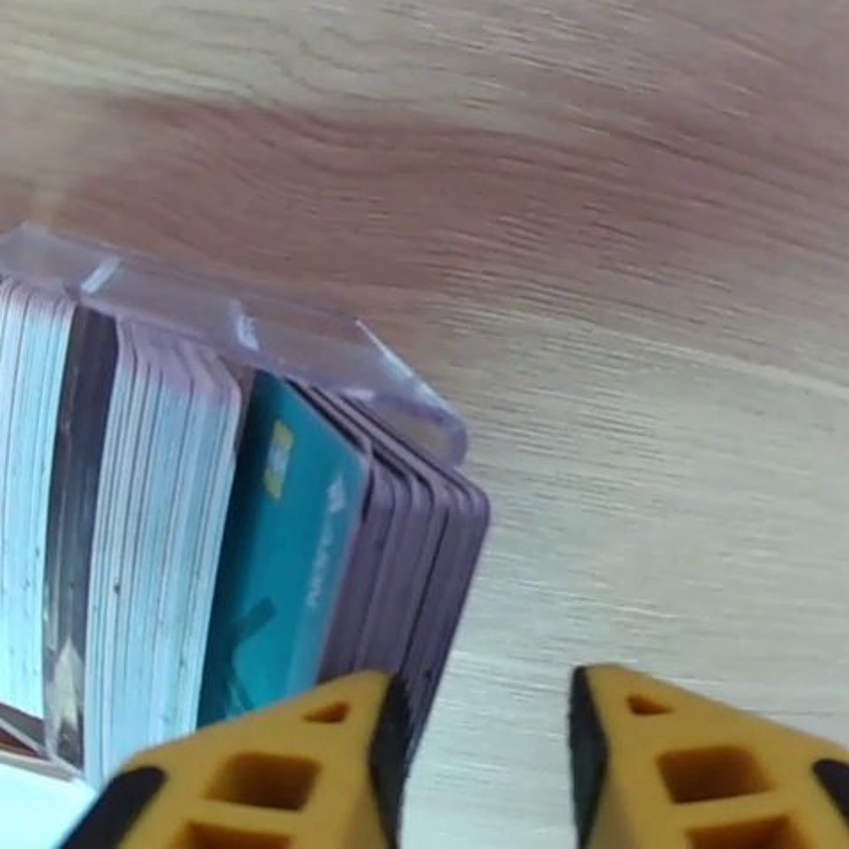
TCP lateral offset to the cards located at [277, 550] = left 3.0 centimetres
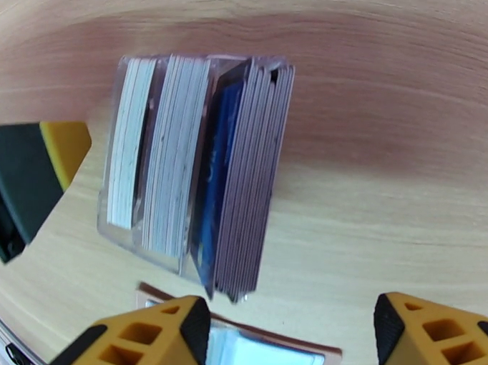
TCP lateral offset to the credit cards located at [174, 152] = left 4.8 centimetres
